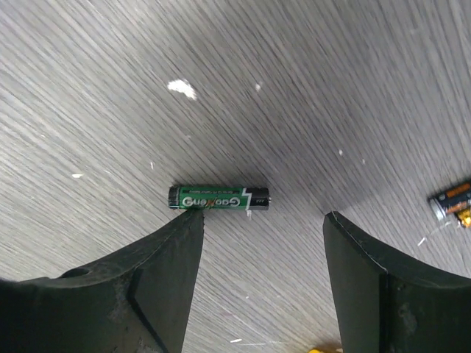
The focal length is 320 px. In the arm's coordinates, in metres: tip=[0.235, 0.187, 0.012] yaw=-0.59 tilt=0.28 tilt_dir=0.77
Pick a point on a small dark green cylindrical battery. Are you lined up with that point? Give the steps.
Small dark green cylindrical battery: at (188, 198)
Where the gripper would land: (262, 209)
Offset right in the image ~ -0.032 m
Offset up in the image ~ 0.012 m
Image right, in the arm's axes = (cos(yaw), sin(yaw)) = (cos(-0.59), sin(-0.59)) = (0.831, -0.556)
Image up, in the arm's axes = (-sin(yaw), cos(yaw)) = (0.556, 0.831)
Move = offset right * image right + offset up * image up = -0.032 * (0.831, -0.556) + 0.012 * (0.556, 0.831) = (-0.020, 0.028) m
New position = tip + move = (0.235, 0.187) + (-0.020, 0.028) = (0.215, 0.215) m
Length of the move = sqrt((-0.020)**2 + 0.028**2) = 0.034 m
Lined up (within 0.02 m)? 0.034 >= 0.02, so no
